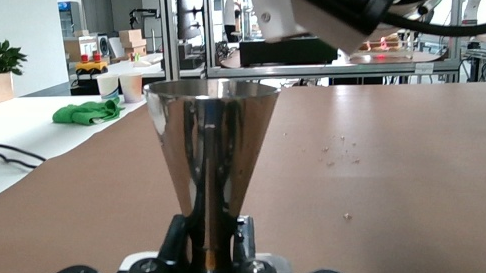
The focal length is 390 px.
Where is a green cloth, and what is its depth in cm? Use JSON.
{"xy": [89, 113], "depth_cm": 98.4}
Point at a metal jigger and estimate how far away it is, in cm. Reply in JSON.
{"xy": [211, 121], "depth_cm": 11.6}
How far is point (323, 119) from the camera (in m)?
0.862
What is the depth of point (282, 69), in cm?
185.2
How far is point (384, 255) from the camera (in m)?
0.364
